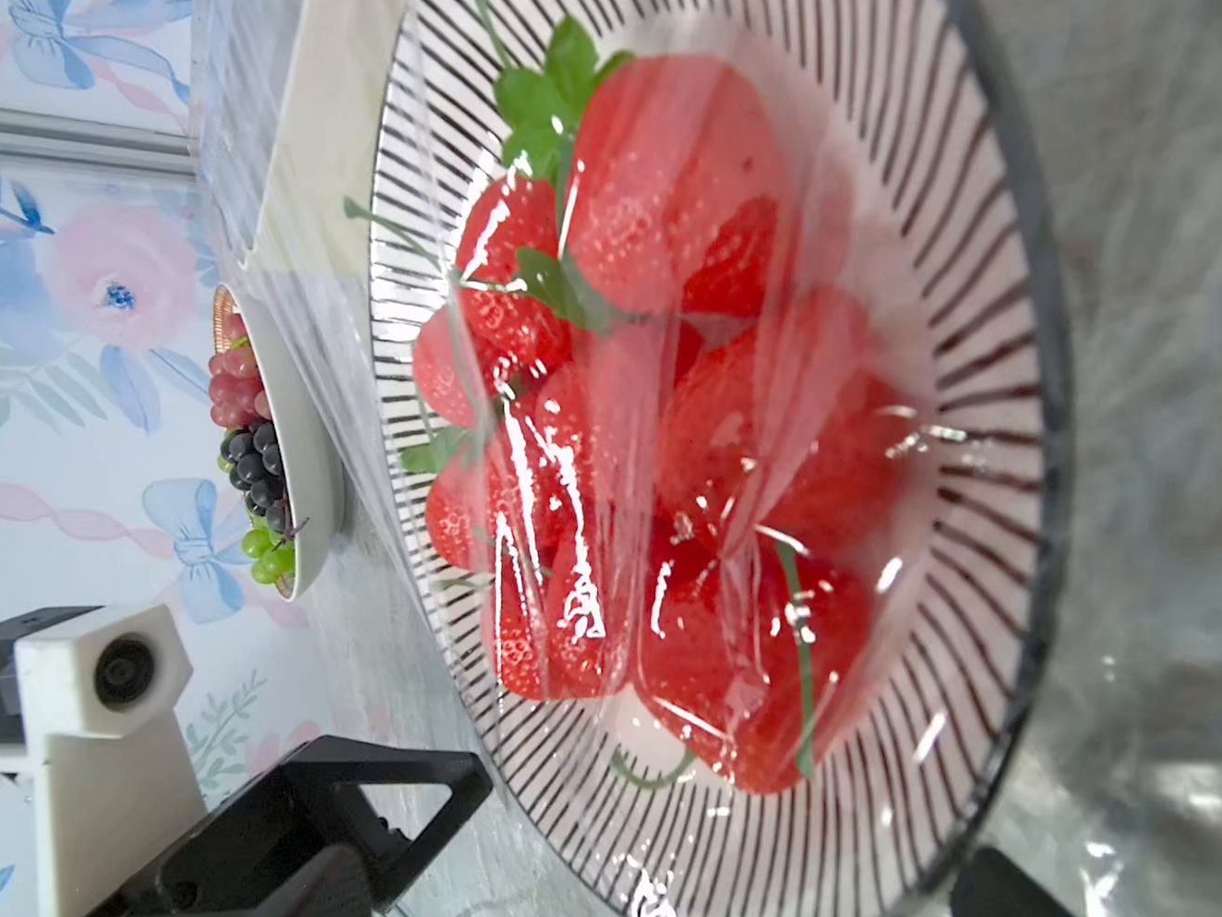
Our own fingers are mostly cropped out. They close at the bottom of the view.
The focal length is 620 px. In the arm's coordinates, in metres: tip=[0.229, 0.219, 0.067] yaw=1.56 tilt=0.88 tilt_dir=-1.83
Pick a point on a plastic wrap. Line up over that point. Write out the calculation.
Plastic wrap: pixel (687, 509)
Spot straight below the gripper: (822, 779)
Error right in the image ≈ -0.026 m
Error up in the image ≈ 0.046 m
Image right, in the arm's axes = (cos(yaw), sin(yaw)) = (cos(1.56), sin(1.56)) = (0.011, 1.000)
Image up, in the arm's axes = (-sin(yaw), cos(yaw)) = (-1.000, 0.011)
Move = error right × image right + error up × image up = -0.026 × (0.011, 1.000) + 0.046 × (-1.000, 0.011) = (-0.046, -0.025) m
Target = tip + move = (0.229, 0.219) + (-0.046, -0.025) = (0.183, 0.194) m
Length of the move = √((-0.046)² + (-0.025)²) = 0.052 m
Already lined up (within 0.02 m)? 0.052 ≥ 0.02, so no
